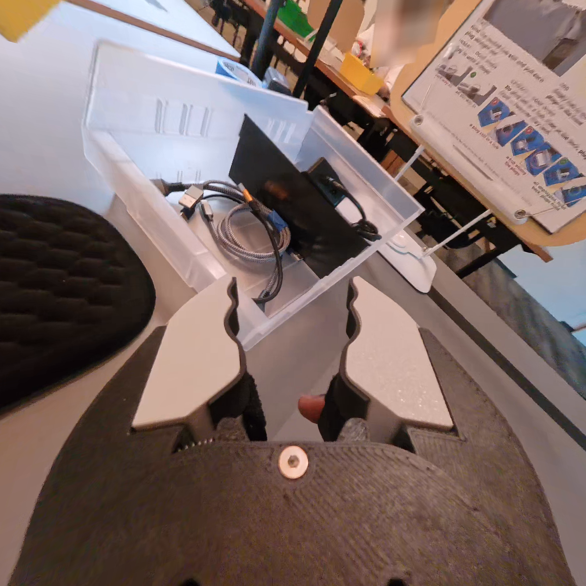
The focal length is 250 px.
Between point 55,88 and point 232,410, which is at greater depth?
Point 55,88.
Tell me how far into the scene point 235,353 sits, measured from the camera.
~7.9 centimetres.
What is the depth value of point 275,34?
~164.3 centimetres.
I'm wondering how far point 232,410 is from point 52,171.
~25.9 centimetres.
Next: point 235,291 or point 236,128, which is closer to the camera?
Point 235,291.
I want to know how far point 52,171 is from the camera.
~20.2 centimetres.
